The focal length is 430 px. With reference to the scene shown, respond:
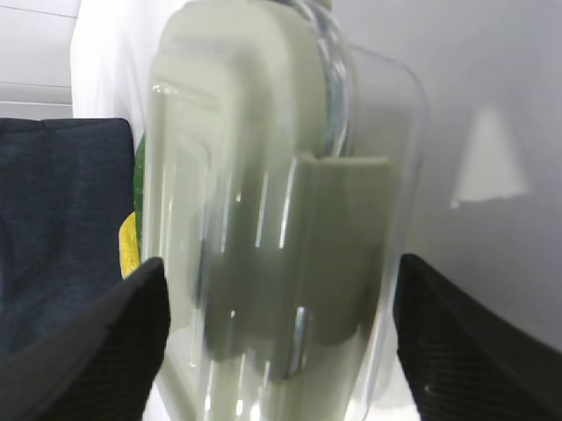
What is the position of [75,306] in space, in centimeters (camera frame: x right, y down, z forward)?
(-18.0, 9.8, 37.9)

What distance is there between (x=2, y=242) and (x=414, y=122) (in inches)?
12.73

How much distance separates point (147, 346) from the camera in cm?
10.4

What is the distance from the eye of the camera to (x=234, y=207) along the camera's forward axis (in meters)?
0.098

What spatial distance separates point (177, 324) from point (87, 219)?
291mm

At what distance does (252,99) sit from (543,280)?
77mm

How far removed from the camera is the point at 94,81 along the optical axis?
62.6 cm

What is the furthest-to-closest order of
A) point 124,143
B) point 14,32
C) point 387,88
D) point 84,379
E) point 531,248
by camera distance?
point 14,32
point 124,143
point 387,88
point 531,248
point 84,379

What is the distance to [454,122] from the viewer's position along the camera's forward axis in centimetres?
11.5

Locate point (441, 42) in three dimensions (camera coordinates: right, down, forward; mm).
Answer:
(43, -41, 117)

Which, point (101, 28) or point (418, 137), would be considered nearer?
point (418, 137)

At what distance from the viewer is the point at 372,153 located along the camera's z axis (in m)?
0.142

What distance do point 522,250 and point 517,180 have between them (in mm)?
16

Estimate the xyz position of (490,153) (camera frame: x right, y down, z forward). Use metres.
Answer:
(0.051, -0.010, 0.107)

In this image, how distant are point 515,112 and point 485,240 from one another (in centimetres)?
3.2

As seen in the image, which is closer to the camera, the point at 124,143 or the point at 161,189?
the point at 161,189

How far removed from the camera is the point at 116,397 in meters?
0.086

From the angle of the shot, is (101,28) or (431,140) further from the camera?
(101,28)

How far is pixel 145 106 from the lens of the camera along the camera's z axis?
389mm

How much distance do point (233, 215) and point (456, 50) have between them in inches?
2.85

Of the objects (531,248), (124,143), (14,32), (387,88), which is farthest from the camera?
(14,32)

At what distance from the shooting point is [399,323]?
0.116 m

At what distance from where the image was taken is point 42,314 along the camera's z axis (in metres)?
0.363
